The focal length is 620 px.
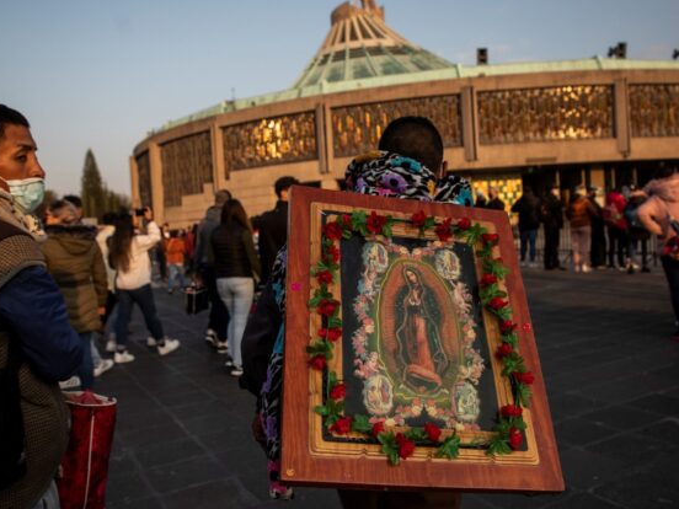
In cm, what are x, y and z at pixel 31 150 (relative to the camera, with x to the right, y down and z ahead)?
(-108, -37, 217)

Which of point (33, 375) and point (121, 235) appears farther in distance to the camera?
point (121, 235)

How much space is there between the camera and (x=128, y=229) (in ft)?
24.3

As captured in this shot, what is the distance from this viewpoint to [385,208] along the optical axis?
1.92 m

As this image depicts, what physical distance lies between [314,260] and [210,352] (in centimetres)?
657

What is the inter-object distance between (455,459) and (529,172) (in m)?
35.7

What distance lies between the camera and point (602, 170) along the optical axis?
113ft

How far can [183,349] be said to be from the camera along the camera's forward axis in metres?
8.34

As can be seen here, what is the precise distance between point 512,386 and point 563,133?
1311 inches

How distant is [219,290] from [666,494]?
4.76 metres

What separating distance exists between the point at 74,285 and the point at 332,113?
30.1 metres

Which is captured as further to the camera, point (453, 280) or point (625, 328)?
point (625, 328)

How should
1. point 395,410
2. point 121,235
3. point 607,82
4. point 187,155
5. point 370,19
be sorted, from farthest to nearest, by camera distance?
point 370,19
point 187,155
point 607,82
point 121,235
point 395,410

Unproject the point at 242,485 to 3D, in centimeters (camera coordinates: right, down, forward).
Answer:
(-58, 139, 375)

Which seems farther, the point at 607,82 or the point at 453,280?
the point at 607,82

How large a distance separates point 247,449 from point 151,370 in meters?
3.22

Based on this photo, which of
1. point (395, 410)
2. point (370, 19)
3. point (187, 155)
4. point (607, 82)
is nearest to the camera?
point (395, 410)

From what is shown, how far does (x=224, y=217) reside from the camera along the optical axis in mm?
6821

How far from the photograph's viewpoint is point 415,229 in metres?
1.96

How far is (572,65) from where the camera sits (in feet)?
109

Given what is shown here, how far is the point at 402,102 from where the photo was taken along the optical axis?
33160 millimetres

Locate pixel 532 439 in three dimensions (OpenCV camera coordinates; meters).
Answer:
(0.56, 0.54, 1.79)

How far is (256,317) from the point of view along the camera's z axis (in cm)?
199
